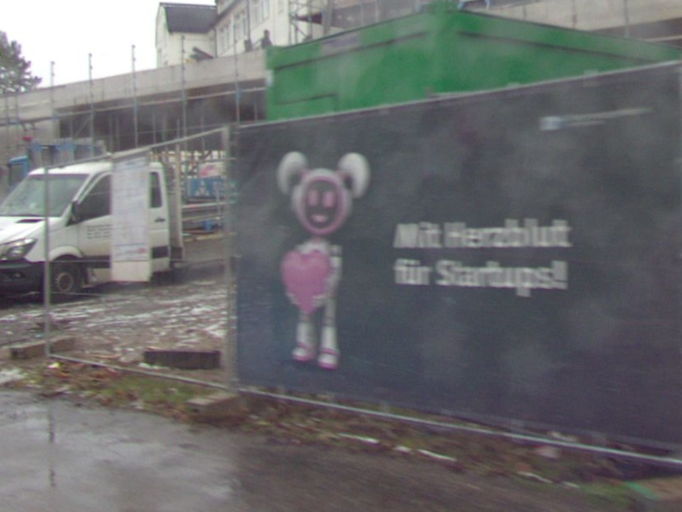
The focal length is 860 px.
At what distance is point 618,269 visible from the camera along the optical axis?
13.1 feet

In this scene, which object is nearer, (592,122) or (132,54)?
(592,122)

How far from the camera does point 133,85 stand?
32194mm

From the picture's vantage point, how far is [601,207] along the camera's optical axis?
13.4ft

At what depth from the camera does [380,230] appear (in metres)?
5.19

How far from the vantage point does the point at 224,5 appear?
79.2 meters

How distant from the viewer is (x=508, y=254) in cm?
451

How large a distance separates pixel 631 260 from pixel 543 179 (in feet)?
1.97

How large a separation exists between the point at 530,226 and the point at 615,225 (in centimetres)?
49

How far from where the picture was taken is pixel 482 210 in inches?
184

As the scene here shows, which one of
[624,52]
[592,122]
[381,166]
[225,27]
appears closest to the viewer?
[592,122]

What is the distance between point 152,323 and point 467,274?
24.9 ft

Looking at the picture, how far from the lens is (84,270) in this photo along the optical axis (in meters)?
15.0

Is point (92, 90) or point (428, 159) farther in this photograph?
point (92, 90)

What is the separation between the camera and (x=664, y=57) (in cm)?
765

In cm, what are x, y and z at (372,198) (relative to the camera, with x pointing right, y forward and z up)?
(20, 520, 34)

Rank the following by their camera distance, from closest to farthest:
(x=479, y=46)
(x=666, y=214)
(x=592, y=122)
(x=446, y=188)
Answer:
(x=666, y=214) → (x=592, y=122) → (x=446, y=188) → (x=479, y=46)

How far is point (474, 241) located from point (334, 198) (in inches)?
47.7

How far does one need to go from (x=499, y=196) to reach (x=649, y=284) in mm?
975

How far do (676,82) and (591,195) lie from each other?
4349 mm

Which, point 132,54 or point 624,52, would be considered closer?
point 624,52

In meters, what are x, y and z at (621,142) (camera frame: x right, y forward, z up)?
(1.37, 4.04, 0.53)

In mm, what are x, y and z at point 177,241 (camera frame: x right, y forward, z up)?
(-1264, 7055, 124)
